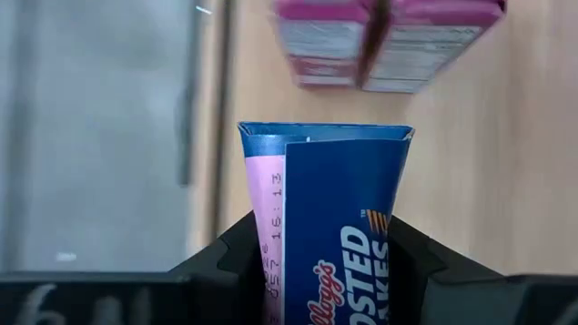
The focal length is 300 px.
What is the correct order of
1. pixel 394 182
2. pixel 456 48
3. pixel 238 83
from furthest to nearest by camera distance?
pixel 238 83 → pixel 456 48 → pixel 394 182

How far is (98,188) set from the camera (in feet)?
3.994

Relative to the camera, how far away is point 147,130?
1191mm

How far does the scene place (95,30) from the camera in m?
1.246

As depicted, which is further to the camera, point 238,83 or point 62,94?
point 62,94

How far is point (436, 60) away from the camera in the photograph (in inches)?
6.14

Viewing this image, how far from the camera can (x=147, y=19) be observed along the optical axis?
120.6 cm

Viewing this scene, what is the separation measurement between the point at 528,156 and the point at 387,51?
194mm

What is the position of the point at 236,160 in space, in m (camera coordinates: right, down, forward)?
(-0.044, -0.002, 0.250)

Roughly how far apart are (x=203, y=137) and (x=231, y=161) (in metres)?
0.044

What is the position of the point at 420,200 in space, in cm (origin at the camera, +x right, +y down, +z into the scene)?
(10.0, 2.9, 22.3)

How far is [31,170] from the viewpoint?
127.9cm

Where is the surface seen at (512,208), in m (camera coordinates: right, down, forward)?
(0.195, 0.040, 0.253)

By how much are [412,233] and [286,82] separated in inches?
7.39

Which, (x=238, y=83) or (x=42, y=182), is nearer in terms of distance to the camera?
(x=238, y=83)

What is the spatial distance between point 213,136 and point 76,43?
138.5 cm

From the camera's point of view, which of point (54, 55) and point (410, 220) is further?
point (54, 55)

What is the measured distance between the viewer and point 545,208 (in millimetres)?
249

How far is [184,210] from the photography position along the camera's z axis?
3.818 ft

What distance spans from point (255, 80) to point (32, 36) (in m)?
1.579

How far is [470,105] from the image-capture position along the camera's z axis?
0.262 meters

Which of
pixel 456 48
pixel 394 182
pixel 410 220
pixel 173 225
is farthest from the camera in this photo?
pixel 173 225

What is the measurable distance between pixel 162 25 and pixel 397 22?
130.6 centimetres
